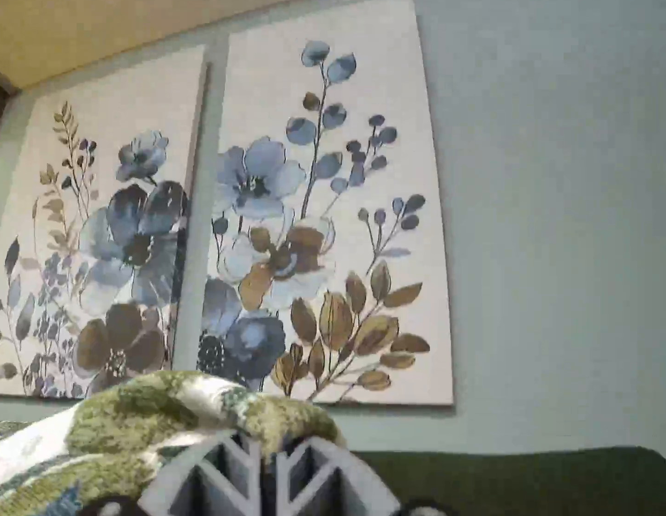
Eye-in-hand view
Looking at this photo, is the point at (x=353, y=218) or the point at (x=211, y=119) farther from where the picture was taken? the point at (x=211, y=119)
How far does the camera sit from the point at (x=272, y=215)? approx. 1.21 metres
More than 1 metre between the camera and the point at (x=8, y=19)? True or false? true
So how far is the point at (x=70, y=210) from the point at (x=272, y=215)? approx. 0.75 metres
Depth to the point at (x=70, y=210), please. approx. 1.40 metres
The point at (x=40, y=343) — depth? approx. 1.23 metres
